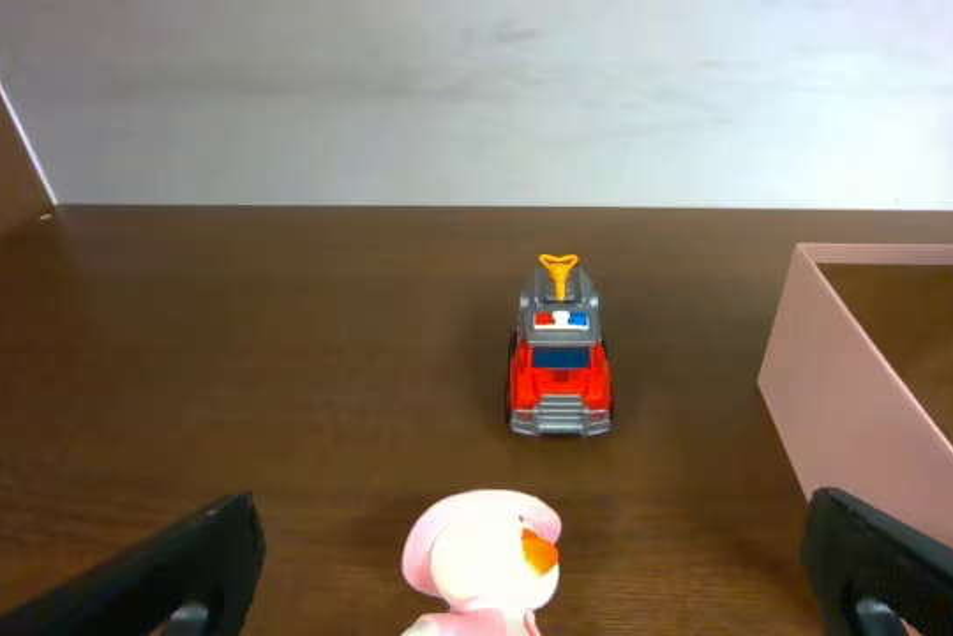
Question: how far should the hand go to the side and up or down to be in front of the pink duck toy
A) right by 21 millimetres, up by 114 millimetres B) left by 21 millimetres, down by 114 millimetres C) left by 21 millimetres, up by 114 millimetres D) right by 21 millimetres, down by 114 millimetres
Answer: B)

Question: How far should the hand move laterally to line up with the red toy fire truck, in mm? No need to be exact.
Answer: right by 14 millimetres

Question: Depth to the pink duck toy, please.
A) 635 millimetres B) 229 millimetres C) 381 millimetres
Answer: B)

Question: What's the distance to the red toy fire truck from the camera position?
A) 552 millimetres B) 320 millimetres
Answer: B)

